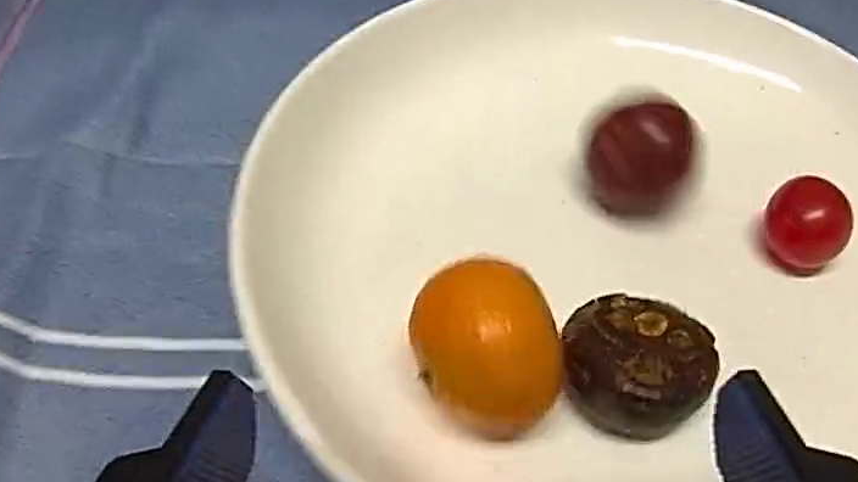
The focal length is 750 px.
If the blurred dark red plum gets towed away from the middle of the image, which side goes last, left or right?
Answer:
Left.
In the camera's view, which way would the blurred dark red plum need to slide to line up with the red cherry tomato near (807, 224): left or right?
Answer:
Right.
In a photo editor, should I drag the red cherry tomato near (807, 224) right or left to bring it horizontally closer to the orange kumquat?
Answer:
Left.
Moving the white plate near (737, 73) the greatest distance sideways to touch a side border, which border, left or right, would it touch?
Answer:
Left.
